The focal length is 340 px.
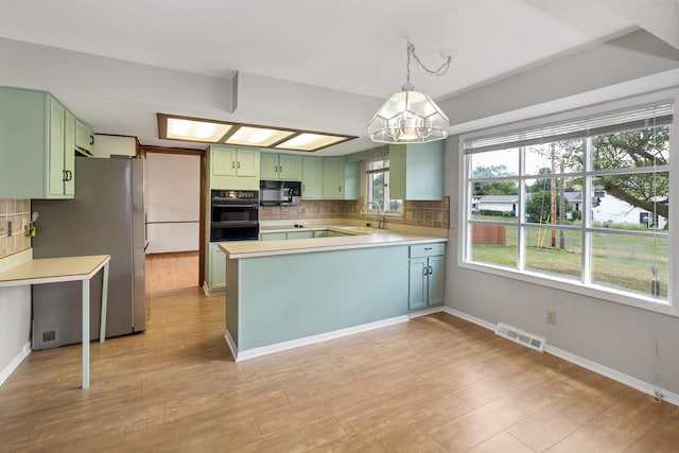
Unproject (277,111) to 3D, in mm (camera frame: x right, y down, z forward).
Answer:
(-547, -1009, 2959)

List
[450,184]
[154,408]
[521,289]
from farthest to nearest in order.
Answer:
[450,184], [521,289], [154,408]

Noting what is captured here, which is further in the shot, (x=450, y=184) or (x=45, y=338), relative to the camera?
(x=450, y=184)

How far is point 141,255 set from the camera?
11.1ft

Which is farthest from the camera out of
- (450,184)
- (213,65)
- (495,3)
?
(450,184)

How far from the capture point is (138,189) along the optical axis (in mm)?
3316

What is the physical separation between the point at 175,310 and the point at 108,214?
1438 mm

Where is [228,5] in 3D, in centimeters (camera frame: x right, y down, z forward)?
(-61, -121, 184)

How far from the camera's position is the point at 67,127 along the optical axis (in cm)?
285

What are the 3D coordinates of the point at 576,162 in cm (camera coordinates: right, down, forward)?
(204, -55, 288)

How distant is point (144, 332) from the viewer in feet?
11.1

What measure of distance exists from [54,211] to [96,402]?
182 cm

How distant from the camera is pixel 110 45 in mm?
2334

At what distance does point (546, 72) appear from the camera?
2.55 m

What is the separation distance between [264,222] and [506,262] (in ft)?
11.8

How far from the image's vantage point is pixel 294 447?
1.85 m

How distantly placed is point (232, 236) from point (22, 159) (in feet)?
8.35

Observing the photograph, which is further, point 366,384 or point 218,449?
point 366,384

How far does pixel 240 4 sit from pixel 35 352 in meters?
3.29

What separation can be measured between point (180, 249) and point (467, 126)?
6947 mm

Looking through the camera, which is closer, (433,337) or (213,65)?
(213,65)

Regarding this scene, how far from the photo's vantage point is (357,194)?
581 centimetres

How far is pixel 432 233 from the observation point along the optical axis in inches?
167
